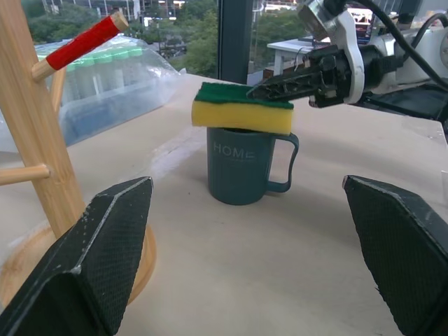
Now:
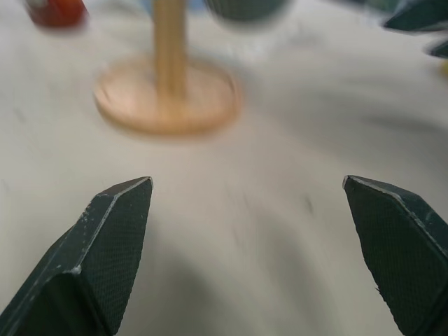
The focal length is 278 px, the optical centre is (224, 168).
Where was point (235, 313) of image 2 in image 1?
out of view
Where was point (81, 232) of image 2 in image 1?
on the gripper
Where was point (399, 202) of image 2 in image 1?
on the gripper
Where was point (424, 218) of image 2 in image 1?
on the gripper
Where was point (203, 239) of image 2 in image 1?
out of view
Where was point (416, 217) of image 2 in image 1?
on the gripper
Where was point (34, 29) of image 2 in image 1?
out of view
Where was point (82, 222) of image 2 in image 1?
on the gripper
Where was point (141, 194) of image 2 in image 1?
on the gripper
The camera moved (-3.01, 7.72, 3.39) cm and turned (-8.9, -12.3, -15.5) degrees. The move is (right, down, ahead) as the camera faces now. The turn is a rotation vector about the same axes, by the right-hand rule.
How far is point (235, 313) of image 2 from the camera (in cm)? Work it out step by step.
Same point in image 1: out of view, so can't triangulate
Depth ~ 11.4 cm
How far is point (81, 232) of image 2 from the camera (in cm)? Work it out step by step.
Same point in image 1: it moves with the camera, so can't triangulate
Depth ~ 6.2 cm
